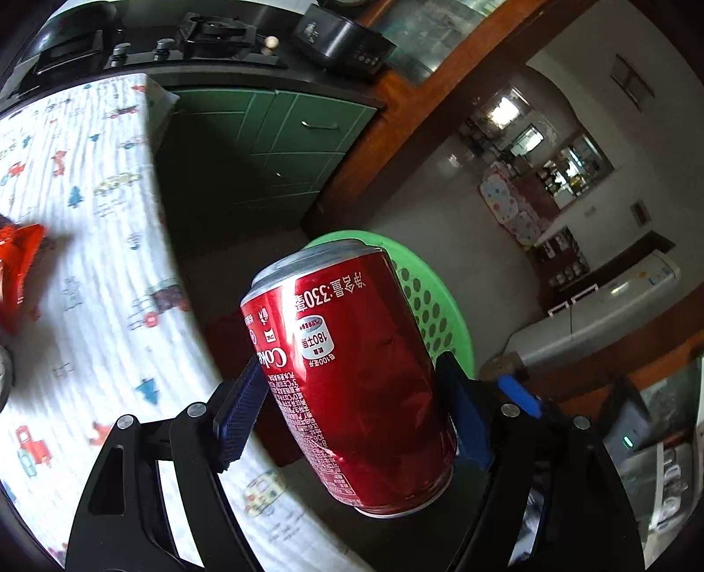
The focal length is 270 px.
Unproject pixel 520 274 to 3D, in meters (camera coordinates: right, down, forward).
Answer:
(1.983, -0.111, 2.811)

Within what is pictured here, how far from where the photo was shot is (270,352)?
3.50 inches

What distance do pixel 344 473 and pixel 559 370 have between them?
4.084 ft

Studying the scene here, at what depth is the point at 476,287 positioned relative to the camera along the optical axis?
2026 mm

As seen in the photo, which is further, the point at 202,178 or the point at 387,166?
the point at 387,166

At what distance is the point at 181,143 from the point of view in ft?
1.537

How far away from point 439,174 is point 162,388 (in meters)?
3.162

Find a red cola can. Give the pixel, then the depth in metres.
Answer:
(348,379), 0.083 metres

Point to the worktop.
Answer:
(88, 247)

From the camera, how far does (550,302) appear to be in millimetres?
2991

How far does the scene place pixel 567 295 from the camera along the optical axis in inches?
120.23

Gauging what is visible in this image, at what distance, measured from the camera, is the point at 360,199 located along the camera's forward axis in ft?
3.510

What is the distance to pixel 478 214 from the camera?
2.895 m

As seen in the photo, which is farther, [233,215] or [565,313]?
[565,313]

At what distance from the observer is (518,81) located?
3.081 meters

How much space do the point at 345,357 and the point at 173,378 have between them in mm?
134

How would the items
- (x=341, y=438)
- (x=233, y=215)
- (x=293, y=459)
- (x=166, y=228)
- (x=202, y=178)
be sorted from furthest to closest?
(x=233, y=215) → (x=202, y=178) → (x=293, y=459) → (x=166, y=228) → (x=341, y=438)

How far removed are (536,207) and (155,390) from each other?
4.676m

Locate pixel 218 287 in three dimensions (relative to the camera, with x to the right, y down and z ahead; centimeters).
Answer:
(-51.8, 1.2, 94.7)
